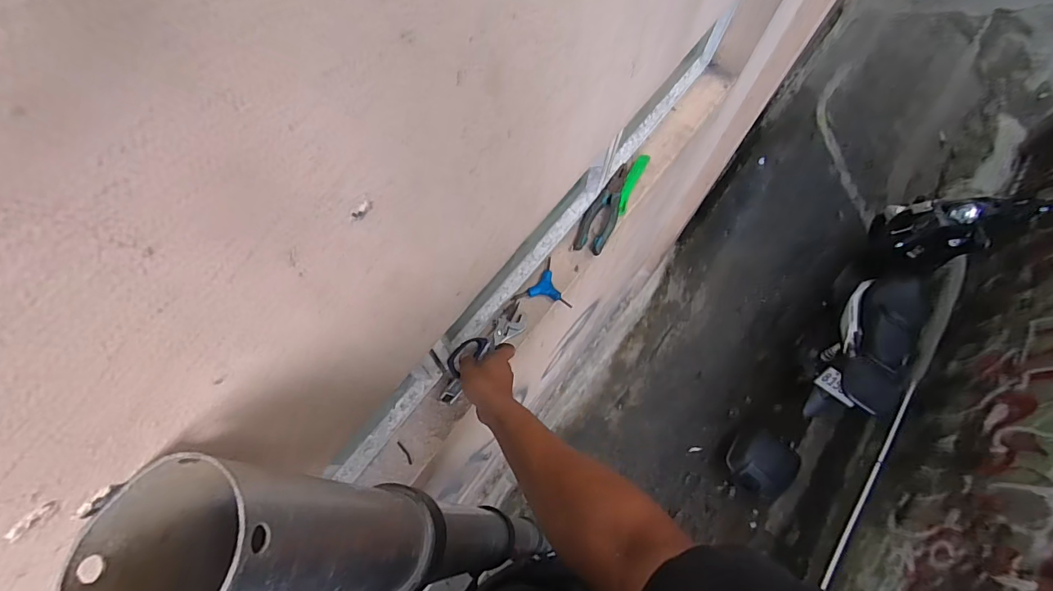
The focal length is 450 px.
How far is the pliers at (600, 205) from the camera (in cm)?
85.1
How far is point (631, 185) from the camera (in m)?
0.862
